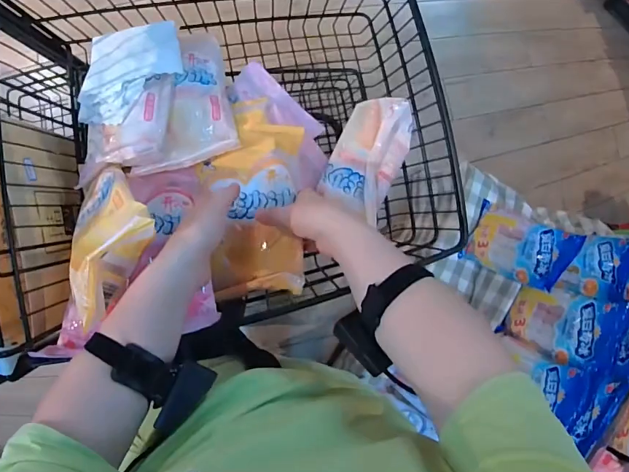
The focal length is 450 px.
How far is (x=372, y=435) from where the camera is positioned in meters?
0.369

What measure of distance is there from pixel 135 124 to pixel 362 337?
37.5 cm

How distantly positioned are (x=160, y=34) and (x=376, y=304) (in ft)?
1.459

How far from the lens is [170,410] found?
36.4 centimetres

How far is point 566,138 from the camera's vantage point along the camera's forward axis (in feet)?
5.524

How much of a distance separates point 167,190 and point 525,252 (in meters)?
0.932

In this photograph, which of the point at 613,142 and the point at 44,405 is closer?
the point at 44,405

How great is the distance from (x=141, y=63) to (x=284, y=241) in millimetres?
305

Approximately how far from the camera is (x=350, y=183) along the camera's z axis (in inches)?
24.24

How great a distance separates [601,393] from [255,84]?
1.004m

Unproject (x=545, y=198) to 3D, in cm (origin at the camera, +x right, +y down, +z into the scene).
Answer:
(97.9, -11.4, 170.4)

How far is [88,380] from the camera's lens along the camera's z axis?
0.326m

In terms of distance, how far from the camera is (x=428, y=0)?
1.555m

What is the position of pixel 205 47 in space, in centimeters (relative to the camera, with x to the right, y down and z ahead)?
(-15.3, -27.6, 60.2)

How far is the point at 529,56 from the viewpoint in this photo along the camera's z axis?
1.687m

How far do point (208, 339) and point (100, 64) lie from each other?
1.345 ft

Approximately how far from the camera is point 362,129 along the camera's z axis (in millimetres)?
622

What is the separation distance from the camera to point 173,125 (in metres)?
0.539

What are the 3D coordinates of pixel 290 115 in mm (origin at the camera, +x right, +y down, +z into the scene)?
(-32, -170, 621)
